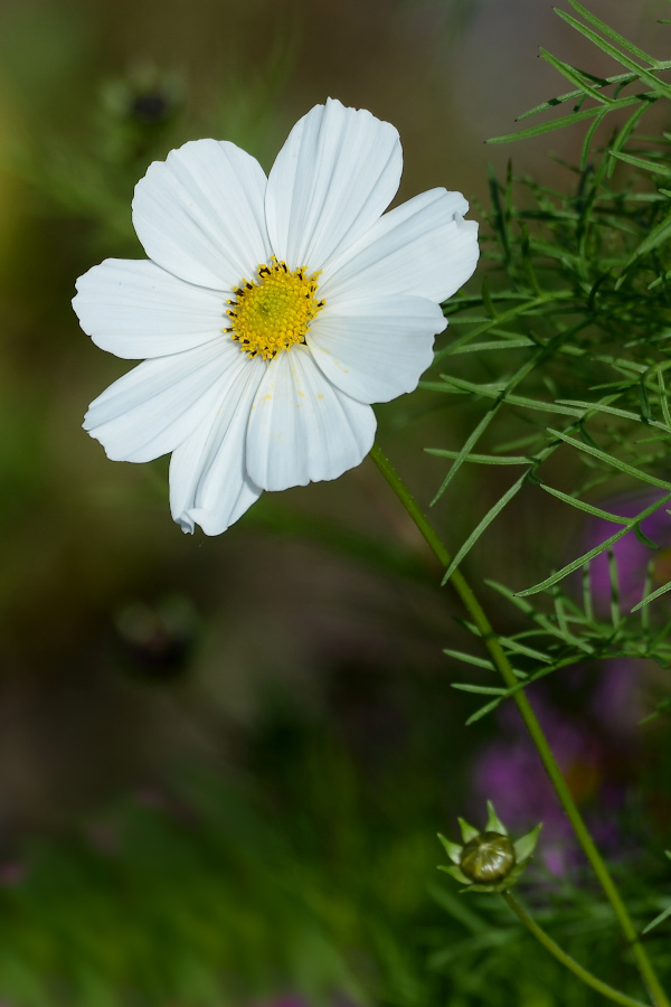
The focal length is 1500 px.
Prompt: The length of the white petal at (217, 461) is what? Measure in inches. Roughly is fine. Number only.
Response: 1

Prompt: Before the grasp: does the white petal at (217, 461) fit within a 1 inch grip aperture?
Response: yes

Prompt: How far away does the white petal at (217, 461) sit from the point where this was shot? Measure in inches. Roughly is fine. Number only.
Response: 9

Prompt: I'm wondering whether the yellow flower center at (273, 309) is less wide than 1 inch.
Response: yes

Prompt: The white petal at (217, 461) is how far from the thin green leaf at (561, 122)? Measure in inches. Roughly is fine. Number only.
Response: 3

